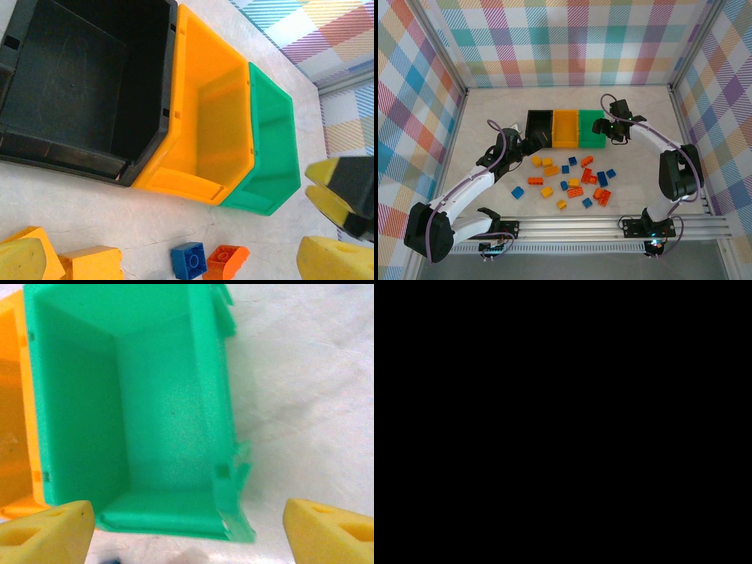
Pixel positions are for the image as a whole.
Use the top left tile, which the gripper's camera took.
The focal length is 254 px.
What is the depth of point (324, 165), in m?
0.276
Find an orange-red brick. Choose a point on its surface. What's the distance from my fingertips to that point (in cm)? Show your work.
Where the fingertips would meet: pixel (170, 250), depth: about 9.3 cm
Orange-red brick: pixel (226, 264), depth: about 29.0 cm
Forward = object depth - fingertip depth = 29.0 - 9.3 = 19.7 cm
Right of the fingertips: about 6.5 cm
Down from the fingertips: about 9.0 cm
Straight-line distance = sqrt(forward^2 + right^2 + down^2) = sqrt(19.7^2 + 6.5^2 + 9.0^2) = 22.6 cm
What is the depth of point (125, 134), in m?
0.239
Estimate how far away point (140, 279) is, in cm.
24.9
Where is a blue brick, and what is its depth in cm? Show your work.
Location: (189, 260)
Opposite edges: (172, 265), (205, 258)
Size in the image = sqrt((205 - 172)^2 + (265 - 258)^2) = 34 px
Actual size: about 3.8 cm
Distance = focal length * actual size / size in the image = 254 * 3.8 / 34 = 28.4 cm
